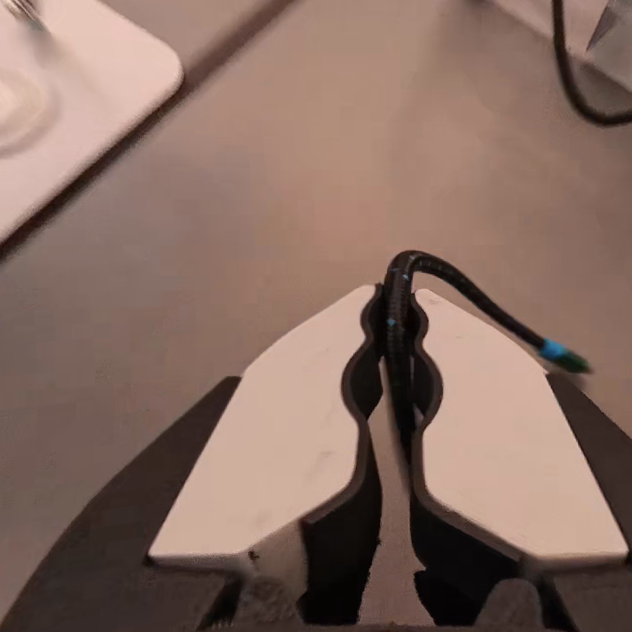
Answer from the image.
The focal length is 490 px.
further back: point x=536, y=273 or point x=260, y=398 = point x=536, y=273
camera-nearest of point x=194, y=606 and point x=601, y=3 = point x=194, y=606
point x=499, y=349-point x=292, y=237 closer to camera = point x=499, y=349
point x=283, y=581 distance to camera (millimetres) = 67
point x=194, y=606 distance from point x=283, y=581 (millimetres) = 12
